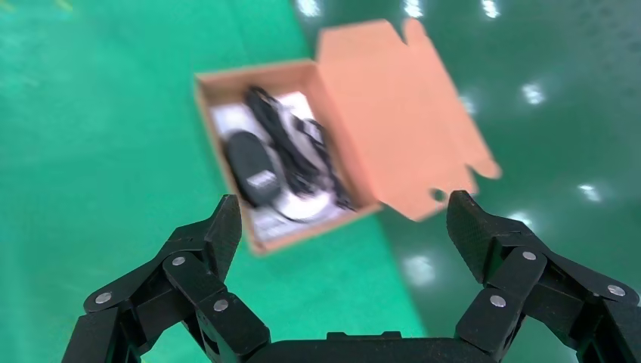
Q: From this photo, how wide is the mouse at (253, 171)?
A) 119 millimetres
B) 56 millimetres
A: B) 56 millimetres
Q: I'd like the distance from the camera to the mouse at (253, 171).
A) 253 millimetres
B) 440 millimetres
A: B) 440 millimetres
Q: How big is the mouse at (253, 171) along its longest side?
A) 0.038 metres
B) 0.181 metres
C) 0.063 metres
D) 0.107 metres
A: D) 0.107 metres
